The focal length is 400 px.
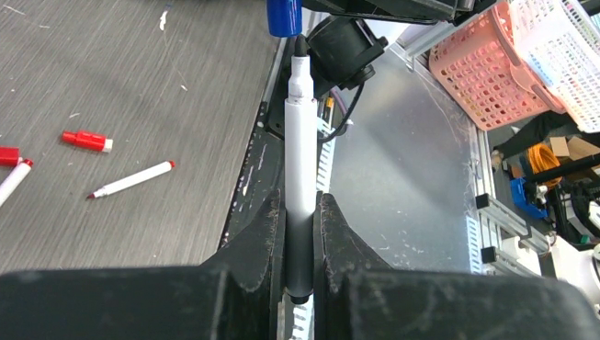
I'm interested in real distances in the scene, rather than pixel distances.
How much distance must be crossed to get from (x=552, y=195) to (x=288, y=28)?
3.813m

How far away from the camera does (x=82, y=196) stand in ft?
1.136

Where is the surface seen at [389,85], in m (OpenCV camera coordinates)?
(0.168, -0.159, 0.745)

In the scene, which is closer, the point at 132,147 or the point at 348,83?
the point at 132,147

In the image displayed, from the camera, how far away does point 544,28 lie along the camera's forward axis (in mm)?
705

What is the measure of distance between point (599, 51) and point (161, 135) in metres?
1.003

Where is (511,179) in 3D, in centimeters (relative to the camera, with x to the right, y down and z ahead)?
(163.8, 7.4, 306.1)

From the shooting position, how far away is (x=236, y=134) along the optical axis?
1.568 ft

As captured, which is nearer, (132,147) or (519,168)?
(132,147)

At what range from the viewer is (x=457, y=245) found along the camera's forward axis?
2.283 feet

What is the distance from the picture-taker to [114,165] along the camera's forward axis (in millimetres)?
374

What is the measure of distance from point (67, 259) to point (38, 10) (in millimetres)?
242

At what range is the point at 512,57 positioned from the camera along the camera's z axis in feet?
2.488

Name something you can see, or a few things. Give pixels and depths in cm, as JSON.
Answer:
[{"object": "pink basket", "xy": [482, 70], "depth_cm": 80.9}, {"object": "white basket", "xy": [578, 46], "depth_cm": 69.9}, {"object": "pen", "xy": [300, 148], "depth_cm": 11.7}, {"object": "blue cap", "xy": [280, 14], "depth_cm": 9.6}]

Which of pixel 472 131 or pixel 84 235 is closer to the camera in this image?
pixel 84 235

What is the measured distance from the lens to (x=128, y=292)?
0.034 metres

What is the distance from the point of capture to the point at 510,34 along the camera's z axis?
778 millimetres

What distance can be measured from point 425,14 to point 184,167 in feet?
1.094
